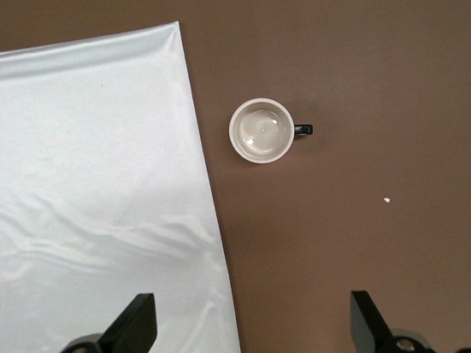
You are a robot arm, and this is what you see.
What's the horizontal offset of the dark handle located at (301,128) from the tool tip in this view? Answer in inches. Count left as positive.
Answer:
-2.1
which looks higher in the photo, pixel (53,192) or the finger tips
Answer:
pixel (53,192)
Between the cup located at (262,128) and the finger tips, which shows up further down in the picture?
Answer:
the finger tips
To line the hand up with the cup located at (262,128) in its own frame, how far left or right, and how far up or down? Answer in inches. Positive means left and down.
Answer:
0.3, -3.7
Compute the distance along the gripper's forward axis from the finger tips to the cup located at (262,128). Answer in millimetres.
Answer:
410
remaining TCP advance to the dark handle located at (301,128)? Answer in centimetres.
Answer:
34.9
